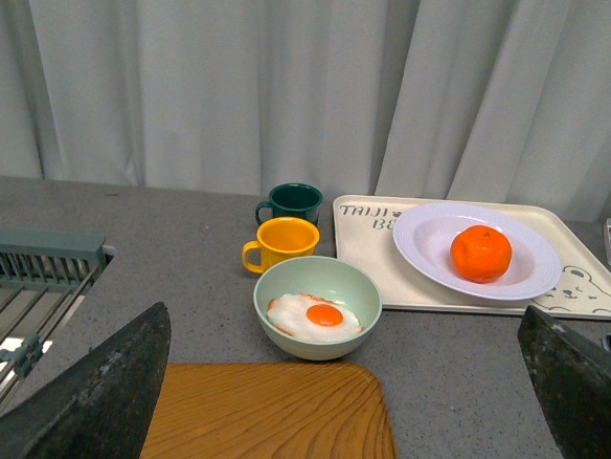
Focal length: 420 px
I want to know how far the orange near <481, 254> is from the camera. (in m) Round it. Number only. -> 0.52
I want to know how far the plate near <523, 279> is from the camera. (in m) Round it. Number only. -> 0.56
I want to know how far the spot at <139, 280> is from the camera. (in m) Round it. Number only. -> 0.53
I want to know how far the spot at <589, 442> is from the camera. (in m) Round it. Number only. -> 0.08
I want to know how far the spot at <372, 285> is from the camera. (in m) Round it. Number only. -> 0.45
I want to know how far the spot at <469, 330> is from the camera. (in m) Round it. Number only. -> 0.48
